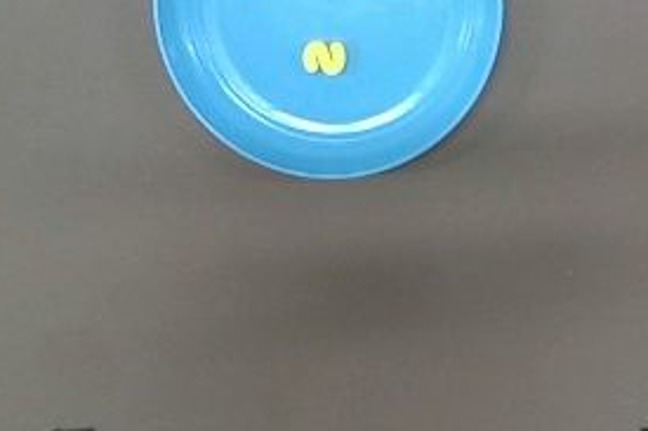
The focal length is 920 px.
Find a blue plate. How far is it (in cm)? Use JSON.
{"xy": [331, 10], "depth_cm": 53.2}
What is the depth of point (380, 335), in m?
0.574
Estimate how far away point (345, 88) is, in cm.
53.9
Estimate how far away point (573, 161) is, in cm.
55.7
